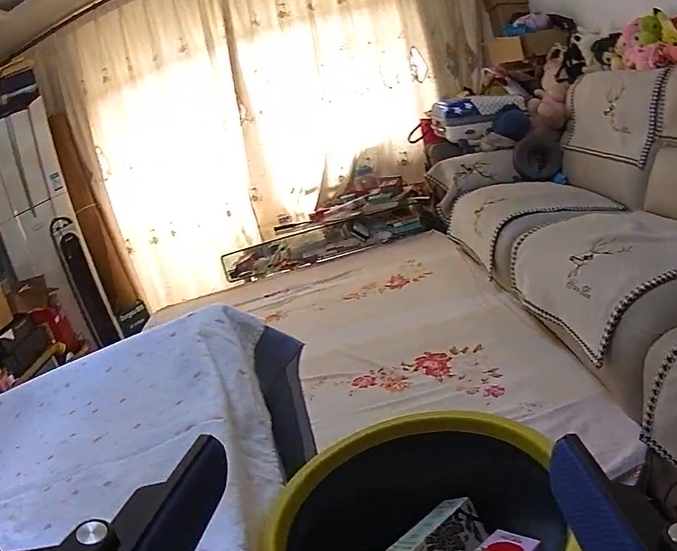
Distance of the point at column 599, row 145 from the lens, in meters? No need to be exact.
1.60 meters
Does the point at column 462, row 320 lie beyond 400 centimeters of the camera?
no
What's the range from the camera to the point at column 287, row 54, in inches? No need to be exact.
102 inches
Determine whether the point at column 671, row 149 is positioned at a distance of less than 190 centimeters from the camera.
yes
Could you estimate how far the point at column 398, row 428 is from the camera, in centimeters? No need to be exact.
37 centimeters
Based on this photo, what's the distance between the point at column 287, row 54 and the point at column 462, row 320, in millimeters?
2061 millimeters
